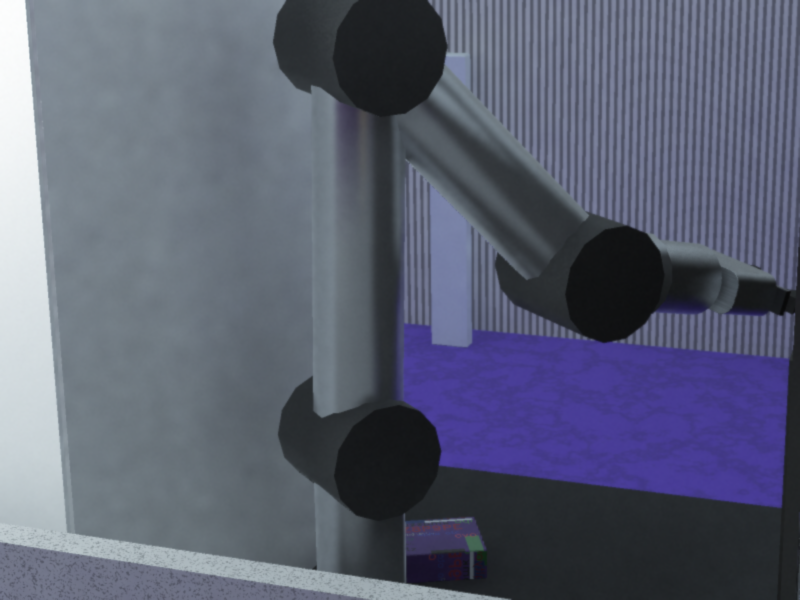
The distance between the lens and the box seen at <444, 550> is 1.48 metres.
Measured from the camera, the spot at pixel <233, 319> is 1.34 metres away.
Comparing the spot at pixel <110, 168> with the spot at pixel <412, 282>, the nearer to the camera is the spot at pixel <110, 168>.
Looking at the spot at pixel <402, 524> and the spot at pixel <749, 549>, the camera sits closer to the spot at pixel <402, 524>.
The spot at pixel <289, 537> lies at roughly 1.47 metres from the camera.
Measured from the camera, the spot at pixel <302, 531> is 1.49 metres away.
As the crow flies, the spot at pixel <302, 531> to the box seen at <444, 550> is 0.13 metres.
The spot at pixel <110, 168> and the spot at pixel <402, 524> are 0.36 metres apart.
